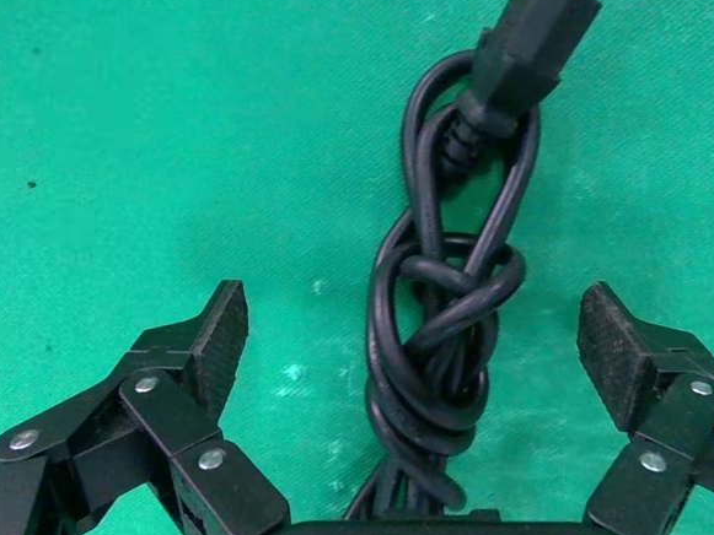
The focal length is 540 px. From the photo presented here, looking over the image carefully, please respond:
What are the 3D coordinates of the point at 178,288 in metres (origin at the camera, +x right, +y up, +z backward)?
(-0.061, -0.008, -0.188)

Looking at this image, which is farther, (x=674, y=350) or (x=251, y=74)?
(x=251, y=74)

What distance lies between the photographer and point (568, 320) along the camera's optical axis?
0.563 ft

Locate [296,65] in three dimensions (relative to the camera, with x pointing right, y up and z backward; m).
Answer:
(-0.019, 0.065, -0.173)

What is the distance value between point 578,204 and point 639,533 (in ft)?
0.379

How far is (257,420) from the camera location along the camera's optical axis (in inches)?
7.49

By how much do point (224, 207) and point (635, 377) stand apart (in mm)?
133

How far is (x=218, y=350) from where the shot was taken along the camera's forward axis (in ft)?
0.449

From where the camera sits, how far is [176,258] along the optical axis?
0.612 ft

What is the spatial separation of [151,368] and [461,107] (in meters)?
0.101

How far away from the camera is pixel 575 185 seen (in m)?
0.166

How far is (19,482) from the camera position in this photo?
0.087 meters

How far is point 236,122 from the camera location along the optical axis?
17.8 centimetres

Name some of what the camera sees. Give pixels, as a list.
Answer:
- power cord [445, 341]

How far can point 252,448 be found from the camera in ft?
0.630

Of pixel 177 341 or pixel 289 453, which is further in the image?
pixel 289 453

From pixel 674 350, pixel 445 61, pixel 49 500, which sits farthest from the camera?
pixel 445 61

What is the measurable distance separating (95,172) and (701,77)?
0.650ft
